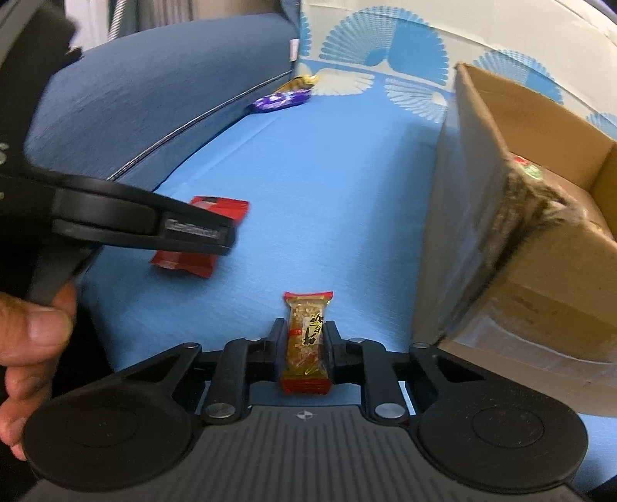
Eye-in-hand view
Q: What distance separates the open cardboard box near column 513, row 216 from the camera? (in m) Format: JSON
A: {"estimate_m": 0.074}
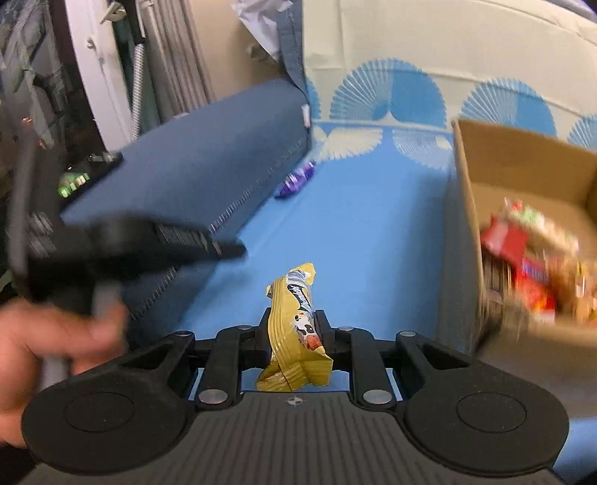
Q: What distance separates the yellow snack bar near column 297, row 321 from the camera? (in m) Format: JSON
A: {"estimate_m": 0.110}
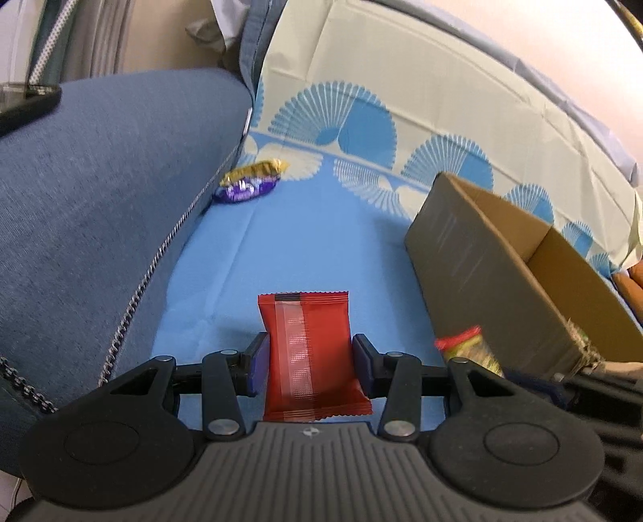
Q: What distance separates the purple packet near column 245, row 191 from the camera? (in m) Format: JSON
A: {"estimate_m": 0.411}
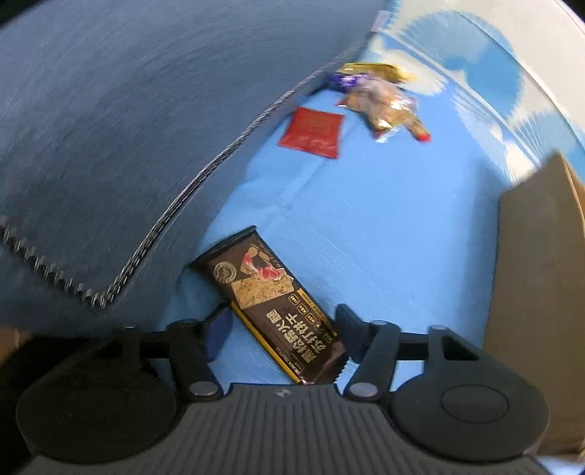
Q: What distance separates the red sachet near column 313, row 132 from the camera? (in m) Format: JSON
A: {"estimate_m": 0.250}
